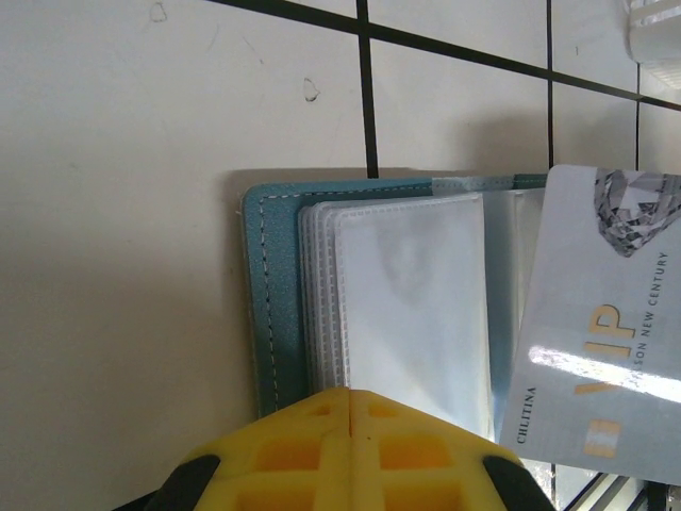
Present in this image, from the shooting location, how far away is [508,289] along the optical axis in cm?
14.0

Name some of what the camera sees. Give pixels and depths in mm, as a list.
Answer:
- white credit card (595,351): 120 mm

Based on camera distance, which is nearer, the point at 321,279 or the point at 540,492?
the point at 540,492

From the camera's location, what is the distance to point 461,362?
0.12 m

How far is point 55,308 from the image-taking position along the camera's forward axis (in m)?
0.07

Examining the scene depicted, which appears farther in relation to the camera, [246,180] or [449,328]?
[449,328]

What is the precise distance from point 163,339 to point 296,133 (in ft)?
0.17

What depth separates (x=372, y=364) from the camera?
9.8cm

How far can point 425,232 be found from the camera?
0.10 metres

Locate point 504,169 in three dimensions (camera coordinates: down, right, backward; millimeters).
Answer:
(-32, 60, -152)

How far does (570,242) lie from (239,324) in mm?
93

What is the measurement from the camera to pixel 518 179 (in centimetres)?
14.5

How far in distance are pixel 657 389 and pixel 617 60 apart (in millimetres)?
170

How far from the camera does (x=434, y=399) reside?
11.3cm

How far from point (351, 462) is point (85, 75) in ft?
0.25

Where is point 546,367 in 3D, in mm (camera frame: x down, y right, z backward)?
(32, 61, -124)

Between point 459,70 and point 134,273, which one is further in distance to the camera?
point 459,70

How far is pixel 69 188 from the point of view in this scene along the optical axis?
7.1 centimetres
